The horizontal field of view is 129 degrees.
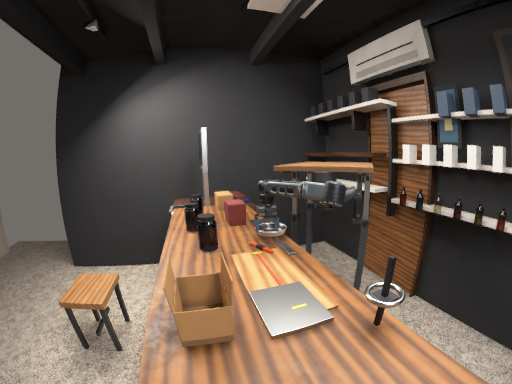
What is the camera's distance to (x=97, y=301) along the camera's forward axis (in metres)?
1.201

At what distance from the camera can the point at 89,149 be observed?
7.979 ft

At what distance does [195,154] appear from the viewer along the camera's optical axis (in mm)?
2869

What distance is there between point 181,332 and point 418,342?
0.607 meters

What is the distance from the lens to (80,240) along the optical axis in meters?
2.530

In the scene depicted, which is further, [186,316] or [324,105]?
[324,105]

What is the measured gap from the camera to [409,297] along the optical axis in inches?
71.34

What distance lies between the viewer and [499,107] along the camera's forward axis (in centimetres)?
80.6

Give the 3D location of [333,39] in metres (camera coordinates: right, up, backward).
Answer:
(1.017, 2.001, -2.410)

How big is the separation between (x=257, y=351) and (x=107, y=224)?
9.745ft

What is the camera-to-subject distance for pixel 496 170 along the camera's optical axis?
89.7 centimetres

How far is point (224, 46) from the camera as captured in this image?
2.672 m

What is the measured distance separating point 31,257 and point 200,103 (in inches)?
157.53

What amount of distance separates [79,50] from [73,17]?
2.613 ft

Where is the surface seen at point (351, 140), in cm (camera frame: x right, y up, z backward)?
(126.4, 68.2, -278.7)

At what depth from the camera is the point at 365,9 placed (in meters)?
1.626

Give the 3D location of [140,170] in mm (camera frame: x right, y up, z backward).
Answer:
(-1495, 278, -2688)

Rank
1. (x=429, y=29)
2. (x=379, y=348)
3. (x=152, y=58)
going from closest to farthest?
(x=379, y=348), (x=429, y=29), (x=152, y=58)

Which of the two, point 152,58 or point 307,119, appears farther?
point 307,119

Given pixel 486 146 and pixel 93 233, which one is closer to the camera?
pixel 486 146

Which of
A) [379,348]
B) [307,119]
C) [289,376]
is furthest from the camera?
[307,119]

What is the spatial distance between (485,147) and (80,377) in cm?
347.0

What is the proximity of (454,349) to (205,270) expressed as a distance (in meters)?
1.972
